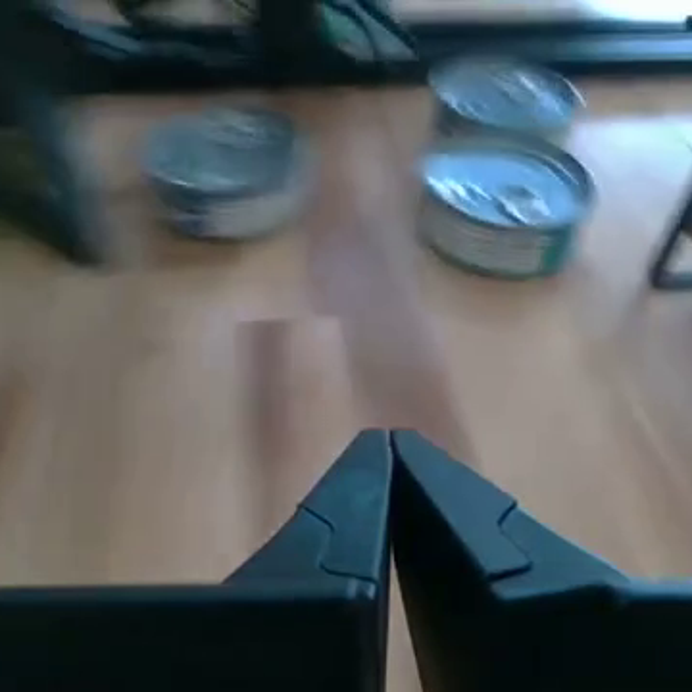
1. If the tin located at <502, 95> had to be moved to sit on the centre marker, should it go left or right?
left
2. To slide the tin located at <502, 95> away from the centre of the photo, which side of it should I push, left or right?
left
